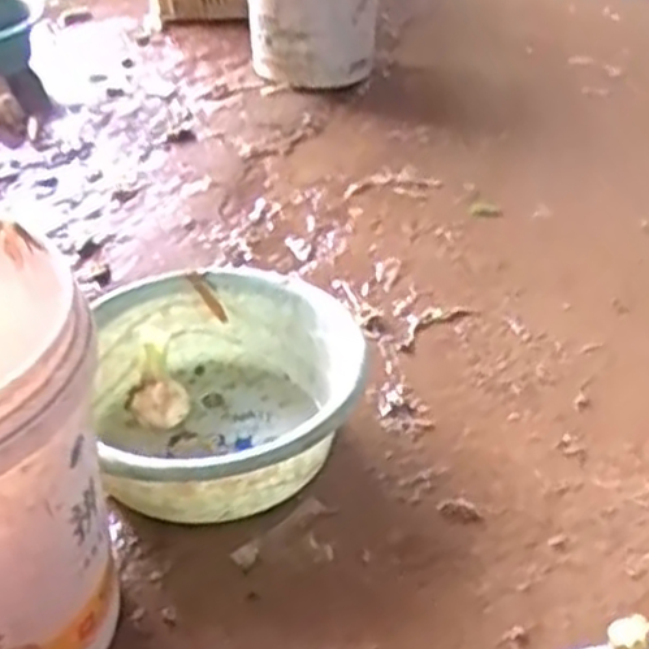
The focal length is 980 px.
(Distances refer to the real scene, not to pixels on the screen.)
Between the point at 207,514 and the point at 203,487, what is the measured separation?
0.177 ft

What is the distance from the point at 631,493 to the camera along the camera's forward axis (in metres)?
1.049

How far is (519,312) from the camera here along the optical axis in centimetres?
133.3

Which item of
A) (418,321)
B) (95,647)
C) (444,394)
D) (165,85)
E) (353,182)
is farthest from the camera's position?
(165,85)

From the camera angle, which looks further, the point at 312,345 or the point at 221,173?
the point at 221,173

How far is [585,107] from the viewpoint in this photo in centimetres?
182.5

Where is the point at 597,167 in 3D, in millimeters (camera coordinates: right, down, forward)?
(454, -262, 1616)

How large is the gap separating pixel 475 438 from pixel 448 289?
311mm

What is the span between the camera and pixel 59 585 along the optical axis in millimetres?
783

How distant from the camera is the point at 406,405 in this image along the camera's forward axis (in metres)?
1.172

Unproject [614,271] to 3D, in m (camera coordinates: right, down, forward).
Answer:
(0.414, -0.077, 1.384)

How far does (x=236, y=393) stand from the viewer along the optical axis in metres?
1.187

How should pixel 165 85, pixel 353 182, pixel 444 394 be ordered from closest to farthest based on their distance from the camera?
pixel 444 394 → pixel 353 182 → pixel 165 85

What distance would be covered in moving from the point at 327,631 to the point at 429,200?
32.66 inches

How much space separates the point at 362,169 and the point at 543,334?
1.693 ft

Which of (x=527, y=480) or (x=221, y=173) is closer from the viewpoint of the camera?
(x=527, y=480)

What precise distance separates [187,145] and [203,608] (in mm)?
964

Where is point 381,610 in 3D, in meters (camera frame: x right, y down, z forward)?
(0.055, 0.275, 0.936)

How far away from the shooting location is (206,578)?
971 millimetres

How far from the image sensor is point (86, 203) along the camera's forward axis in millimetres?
1612

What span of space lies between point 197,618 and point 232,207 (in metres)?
0.791

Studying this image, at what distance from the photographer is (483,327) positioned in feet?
4.271

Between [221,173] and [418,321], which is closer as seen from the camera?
[418,321]
